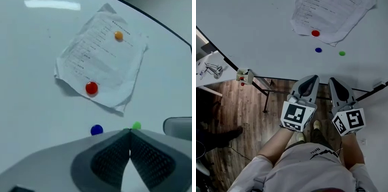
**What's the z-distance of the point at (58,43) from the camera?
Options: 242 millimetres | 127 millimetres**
242 millimetres

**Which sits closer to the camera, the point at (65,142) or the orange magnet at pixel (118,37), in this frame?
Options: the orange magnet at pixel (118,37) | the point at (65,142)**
the point at (65,142)

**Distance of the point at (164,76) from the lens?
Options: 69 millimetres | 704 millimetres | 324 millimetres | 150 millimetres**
324 millimetres

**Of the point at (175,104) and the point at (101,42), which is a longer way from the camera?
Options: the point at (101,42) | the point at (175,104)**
the point at (175,104)

